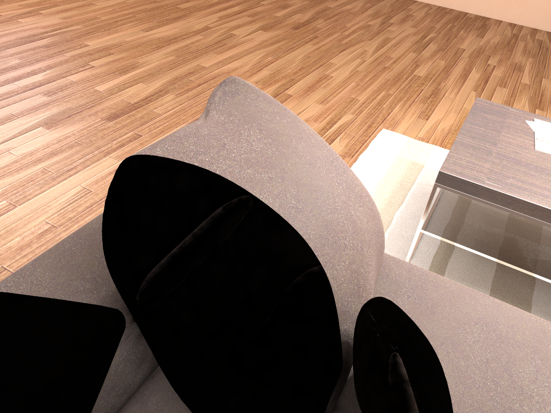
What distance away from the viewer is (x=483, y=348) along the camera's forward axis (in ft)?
3.68

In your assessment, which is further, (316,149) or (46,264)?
(316,149)

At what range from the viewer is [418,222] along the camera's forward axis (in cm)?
245

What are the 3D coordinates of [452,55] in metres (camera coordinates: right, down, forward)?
(1.75, -1.49, 4.71)

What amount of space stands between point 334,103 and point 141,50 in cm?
166

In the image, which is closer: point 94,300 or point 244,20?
point 94,300

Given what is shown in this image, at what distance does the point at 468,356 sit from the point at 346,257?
0.42 meters

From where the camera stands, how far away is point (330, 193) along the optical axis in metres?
1.00

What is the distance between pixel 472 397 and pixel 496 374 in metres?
0.10

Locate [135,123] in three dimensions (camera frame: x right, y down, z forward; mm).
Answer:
(-859, -508, 2937)

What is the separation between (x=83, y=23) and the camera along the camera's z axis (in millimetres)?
4270

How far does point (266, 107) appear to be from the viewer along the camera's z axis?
116 centimetres

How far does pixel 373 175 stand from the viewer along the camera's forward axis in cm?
276

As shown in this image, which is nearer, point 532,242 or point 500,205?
point 500,205

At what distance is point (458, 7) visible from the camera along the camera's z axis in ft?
20.5

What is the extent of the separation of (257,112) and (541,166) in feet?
4.40

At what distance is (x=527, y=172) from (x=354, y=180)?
1.04 metres

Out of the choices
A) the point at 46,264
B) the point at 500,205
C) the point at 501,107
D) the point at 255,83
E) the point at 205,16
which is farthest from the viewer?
the point at 205,16

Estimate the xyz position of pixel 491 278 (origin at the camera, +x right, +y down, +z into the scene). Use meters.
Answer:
(0.98, 0.33, 2.16)

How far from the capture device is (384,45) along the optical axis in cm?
473

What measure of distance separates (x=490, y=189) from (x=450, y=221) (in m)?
0.33

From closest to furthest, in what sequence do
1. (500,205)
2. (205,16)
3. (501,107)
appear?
(500,205) < (501,107) < (205,16)

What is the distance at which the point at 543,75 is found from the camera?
454 cm
